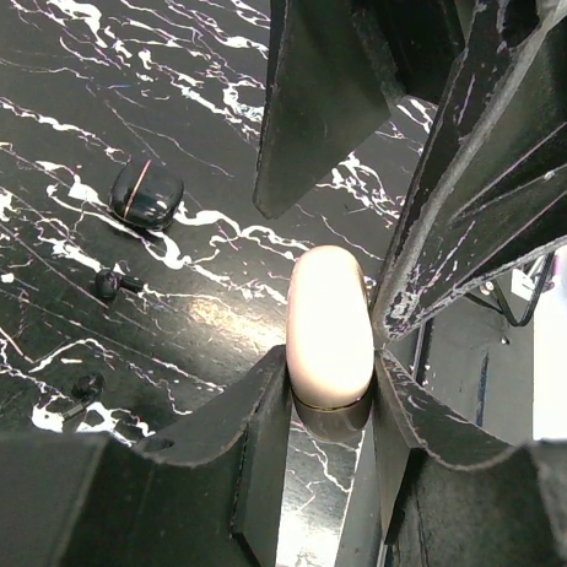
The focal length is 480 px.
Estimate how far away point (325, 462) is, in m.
0.331
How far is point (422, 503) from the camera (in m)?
0.056
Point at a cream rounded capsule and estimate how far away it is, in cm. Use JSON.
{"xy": [329, 322], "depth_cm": 12.1}
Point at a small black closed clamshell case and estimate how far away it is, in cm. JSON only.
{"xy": [145, 194], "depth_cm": 33.1}
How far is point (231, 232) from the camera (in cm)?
37.6
